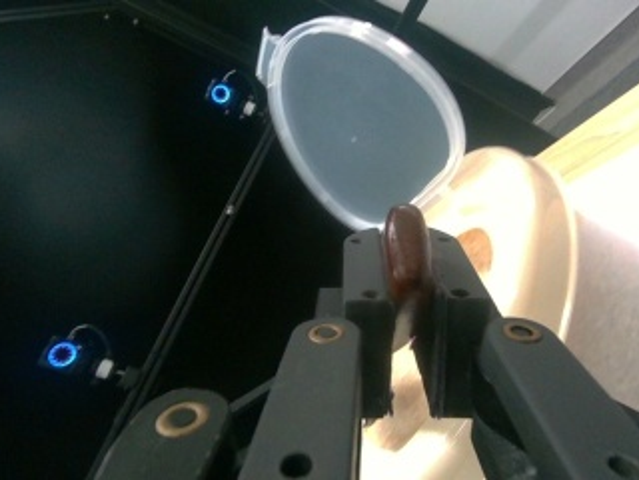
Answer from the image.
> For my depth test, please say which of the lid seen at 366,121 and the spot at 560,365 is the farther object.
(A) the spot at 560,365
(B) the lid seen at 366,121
B
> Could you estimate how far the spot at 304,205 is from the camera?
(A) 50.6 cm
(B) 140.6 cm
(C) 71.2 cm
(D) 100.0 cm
B
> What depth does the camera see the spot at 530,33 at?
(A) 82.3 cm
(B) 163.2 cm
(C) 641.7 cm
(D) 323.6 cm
B
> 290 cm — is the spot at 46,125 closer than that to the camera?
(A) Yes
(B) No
A
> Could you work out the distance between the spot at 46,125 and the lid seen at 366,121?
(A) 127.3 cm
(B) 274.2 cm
A
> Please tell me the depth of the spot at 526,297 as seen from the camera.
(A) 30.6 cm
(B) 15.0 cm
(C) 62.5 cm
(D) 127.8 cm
B
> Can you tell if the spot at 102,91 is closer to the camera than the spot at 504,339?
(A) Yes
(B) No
B
